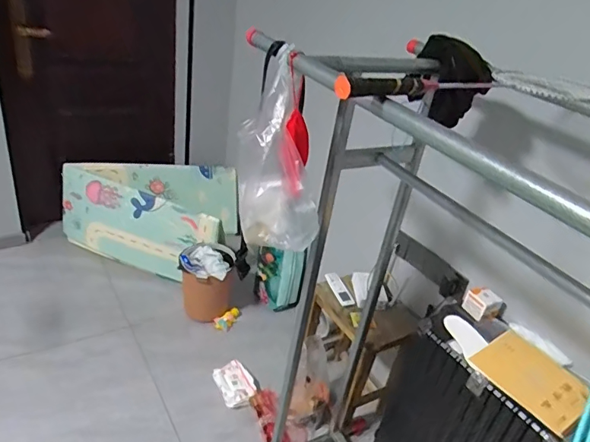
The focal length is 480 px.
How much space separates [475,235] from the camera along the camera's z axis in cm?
151.2

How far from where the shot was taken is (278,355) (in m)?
2.218

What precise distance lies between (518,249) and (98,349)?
1665mm

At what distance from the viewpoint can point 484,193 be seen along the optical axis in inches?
58.72

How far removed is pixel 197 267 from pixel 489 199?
50.45 inches

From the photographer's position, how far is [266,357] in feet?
7.254

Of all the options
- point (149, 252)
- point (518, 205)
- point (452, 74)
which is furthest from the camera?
point (149, 252)

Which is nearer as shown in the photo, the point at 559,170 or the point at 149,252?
the point at 559,170

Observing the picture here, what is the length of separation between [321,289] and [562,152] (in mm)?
916

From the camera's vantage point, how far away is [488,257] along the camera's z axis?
1.509 m

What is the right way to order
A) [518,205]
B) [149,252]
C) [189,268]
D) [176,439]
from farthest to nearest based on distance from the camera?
1. [149,252]
2. [189,268]
3. [176,439]
4. [518,205]

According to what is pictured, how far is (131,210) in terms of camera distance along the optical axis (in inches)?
94.41

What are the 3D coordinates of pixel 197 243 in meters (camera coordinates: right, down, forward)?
(-0.461, 0.106, 2.266)

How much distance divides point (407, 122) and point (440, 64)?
472mm

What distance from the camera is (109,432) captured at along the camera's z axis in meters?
1.733

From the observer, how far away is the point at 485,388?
120.6 centimetres

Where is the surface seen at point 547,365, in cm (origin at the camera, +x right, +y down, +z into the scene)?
(67.3, 38.6, 127.9)

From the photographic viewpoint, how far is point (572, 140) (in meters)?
1.170

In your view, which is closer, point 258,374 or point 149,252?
point 258,374

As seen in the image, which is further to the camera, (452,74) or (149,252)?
(149,252)

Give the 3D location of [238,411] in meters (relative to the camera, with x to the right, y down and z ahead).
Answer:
(-0.216, 0.728, 1.834)

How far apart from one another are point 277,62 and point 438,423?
1131 mm

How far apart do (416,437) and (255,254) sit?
3.859 feet
